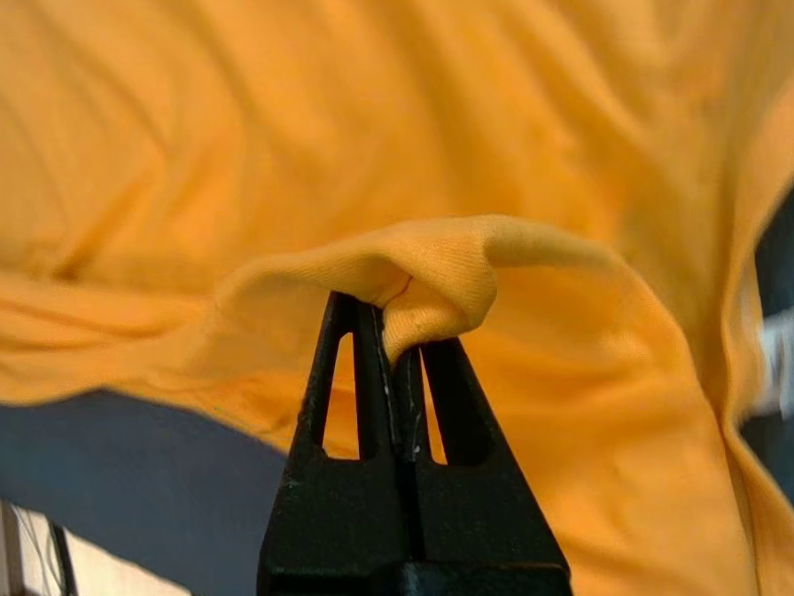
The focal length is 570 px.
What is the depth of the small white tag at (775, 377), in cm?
15.9
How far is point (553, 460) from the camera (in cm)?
16.9
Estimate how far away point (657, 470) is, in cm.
15.0
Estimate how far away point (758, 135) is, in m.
0.139
